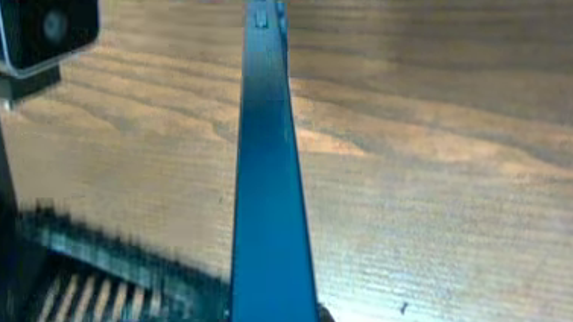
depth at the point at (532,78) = 24.8 cm
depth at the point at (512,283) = 23.6 cm
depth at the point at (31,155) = 36.3 cm
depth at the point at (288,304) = 7.5 cm
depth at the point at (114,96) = 34.2 cm
